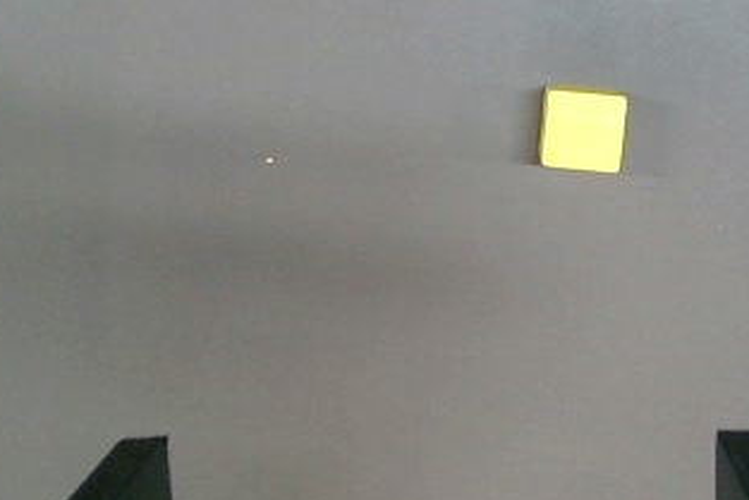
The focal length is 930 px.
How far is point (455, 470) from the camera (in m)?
0.658
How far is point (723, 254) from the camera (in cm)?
64.1
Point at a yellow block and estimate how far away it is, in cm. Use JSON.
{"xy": [582, 120], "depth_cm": 58.5}
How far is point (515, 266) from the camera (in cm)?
64.2
